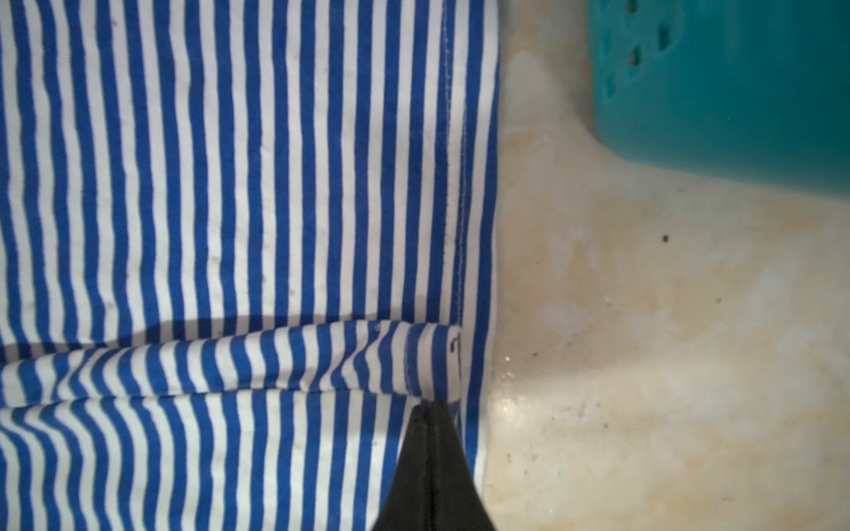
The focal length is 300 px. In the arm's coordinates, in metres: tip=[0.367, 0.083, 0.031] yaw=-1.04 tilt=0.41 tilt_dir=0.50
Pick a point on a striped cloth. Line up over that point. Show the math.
Striped cloth: pixel (249, 153)
Spot straight below the gripper: (426, 408)
Error right in the image: about -0.062 m
Error up in the image: about 0.085 m
Image right, in the arm's axes = (cos(yaw), sin(yaw)) = (cos(-1.04), sin(-1.04)) = (0.506, -0.862)
Image up, in the arm's axes = (-sin(yaw), cos(yaw)) = (0.862, 0.506)
Move = error right * image right + error up * image up = -0.062 * (0.506, -0.862) + 0.085 * (0.862, 0.506) = (0.042, 0.096) m
Target = tip + move = (0.367, 0.083) + (0.042, 0.096) = (0.409, 0.179) m
Distance to move = sqrt(0.042^2 + 0.096^2) = 0.105 m
Already lined up (within 0.02 m)? 0.105 >= 0.02, so no
